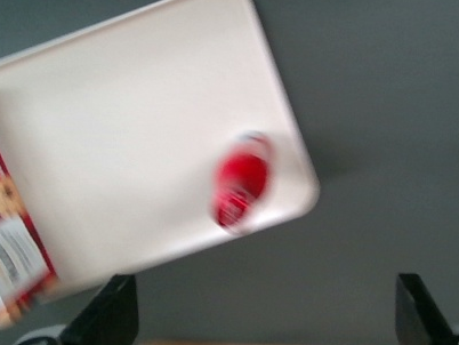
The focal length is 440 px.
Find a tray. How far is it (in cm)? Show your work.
Location: (125, 131)
Opposite edges: (17, 184), (282, 90)
Apparent size = √((282 - 17)² + (184 - 90)²) = 281 px
Actual size ≈ 31.2 cm
Depth = focal length × actual size / apparent size = 440 × 31.2 / 281 = 48.9 cm
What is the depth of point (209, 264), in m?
0.51
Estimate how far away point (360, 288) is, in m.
0.52
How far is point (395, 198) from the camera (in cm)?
50.1
